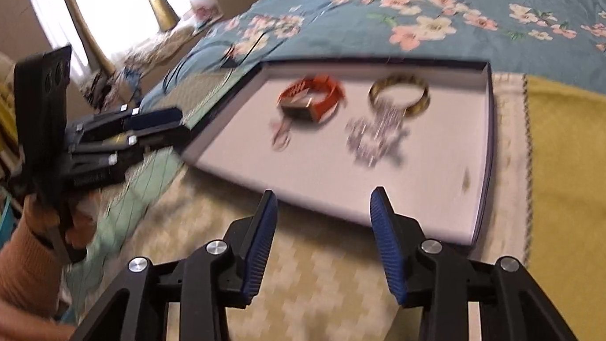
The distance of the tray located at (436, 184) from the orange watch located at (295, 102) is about 16.1 cm.
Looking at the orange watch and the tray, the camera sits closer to the tray.
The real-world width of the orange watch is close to 6.6 cm.
